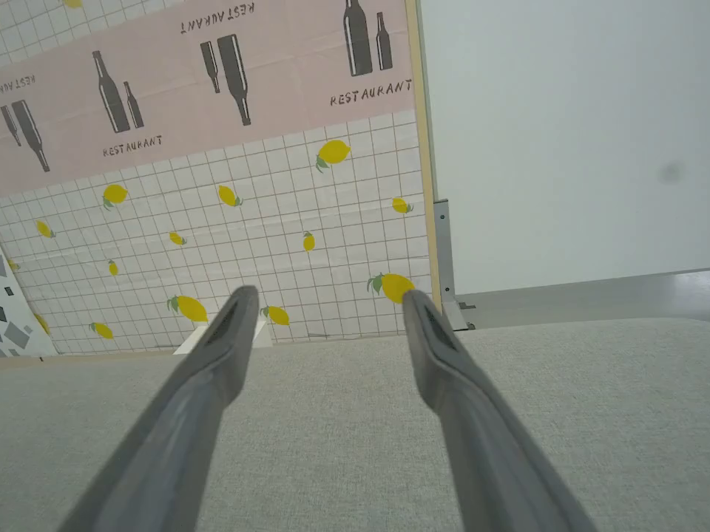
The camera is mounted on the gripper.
Of the surface at [302, 61] and the surface at [371, 459], which has the smaller depth? Answer: The surface at [371, 459] is the nearer one.
Of the surface at [552, 27] and the surface at [535, 227], which has the smaller depth? Answer: The surface at [552, 27] is the nearer one.
Of the surface at [687, 86] and the surface at [322, 497], which has the smaller depth? Answer: The surface at [322, 497] is the nearer one.
how far away is the surface at [259, 396] from the camera in this shot
A rough figure will do. Answer: 36 cm or so.
